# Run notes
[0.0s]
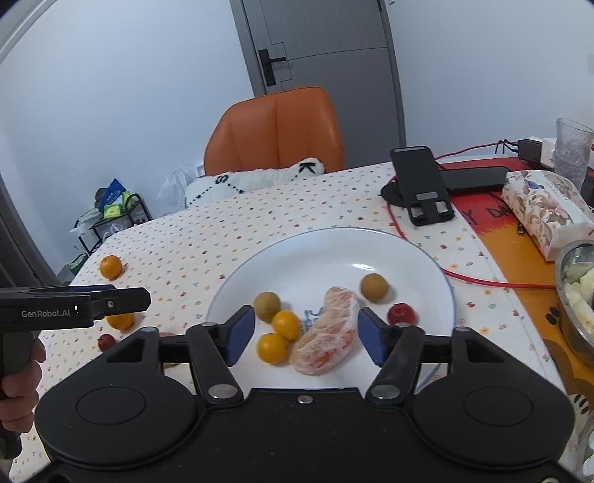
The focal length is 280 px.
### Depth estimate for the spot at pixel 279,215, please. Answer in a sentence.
I'd estimate 43.4 cm.

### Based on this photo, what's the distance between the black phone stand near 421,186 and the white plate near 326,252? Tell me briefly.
Estimated: 16.6 cm.

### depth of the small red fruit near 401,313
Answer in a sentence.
That's 20.6 cm.

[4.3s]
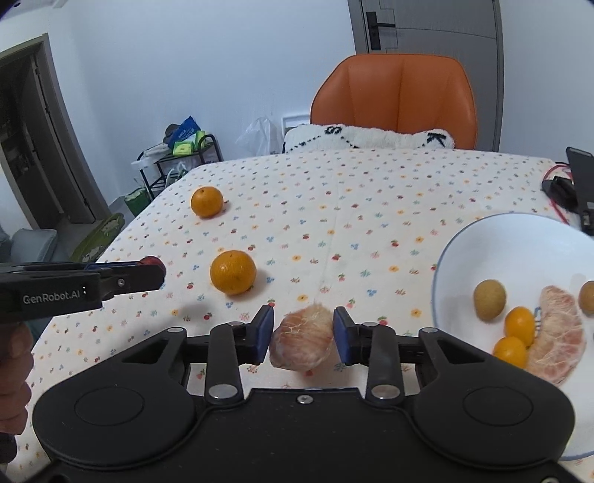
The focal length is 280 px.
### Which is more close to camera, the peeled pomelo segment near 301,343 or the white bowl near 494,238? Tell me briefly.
The peeled pomelo segment.

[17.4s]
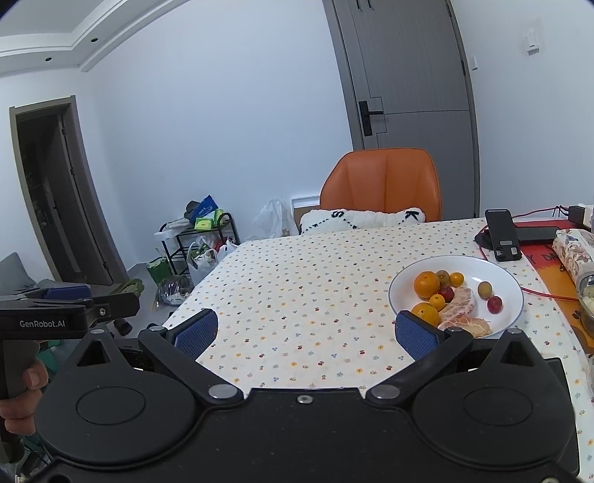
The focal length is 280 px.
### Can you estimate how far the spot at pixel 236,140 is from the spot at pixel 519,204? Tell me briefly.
Best guess: 188.0 cm.

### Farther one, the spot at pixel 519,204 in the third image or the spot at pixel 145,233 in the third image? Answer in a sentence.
The more distant is the spot at pixel 145,233 in the third image.

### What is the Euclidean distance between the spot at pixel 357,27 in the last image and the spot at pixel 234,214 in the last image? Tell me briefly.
About 167.2 cm.

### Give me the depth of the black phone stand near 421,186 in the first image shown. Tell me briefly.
Depth: 34.2 cm.

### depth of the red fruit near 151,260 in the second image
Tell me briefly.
17.6 cm or so.

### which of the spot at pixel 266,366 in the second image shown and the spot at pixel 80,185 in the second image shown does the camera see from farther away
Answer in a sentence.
It would be the spot at pixel 80,185 in the second image shown.

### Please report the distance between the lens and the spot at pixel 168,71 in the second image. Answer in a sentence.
I'd say 146.5 cm.

